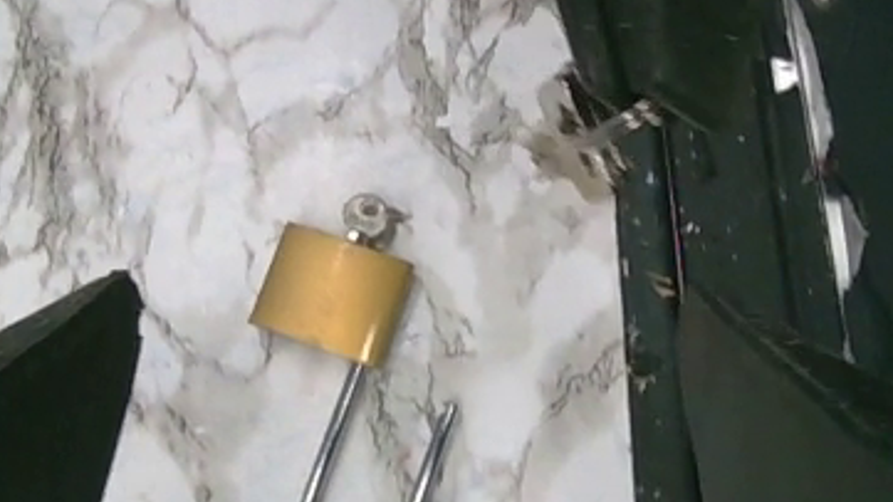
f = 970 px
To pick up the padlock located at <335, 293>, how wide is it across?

5.7 centimeters.

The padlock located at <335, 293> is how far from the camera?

39.2 centimeters.

